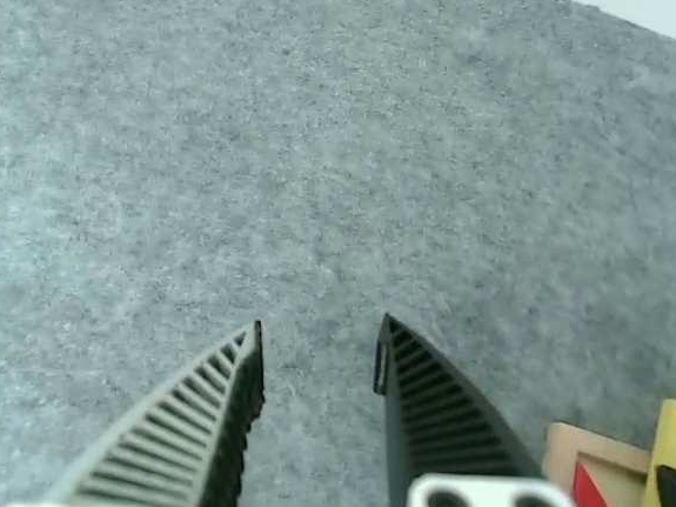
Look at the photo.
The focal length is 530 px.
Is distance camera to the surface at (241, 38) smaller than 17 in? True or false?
True
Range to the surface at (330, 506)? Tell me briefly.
Roughly 8.1 in from the viewpoint.
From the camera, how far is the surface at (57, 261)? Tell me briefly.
Estimated at 9.0 in.
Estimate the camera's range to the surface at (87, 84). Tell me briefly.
Around 10.2 in.
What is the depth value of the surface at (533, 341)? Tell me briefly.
About 9.2 in from the camera.
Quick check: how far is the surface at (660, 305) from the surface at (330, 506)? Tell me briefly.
6.7 in or so.
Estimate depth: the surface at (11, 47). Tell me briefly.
Roughly 10.3 in from the viewpoint.
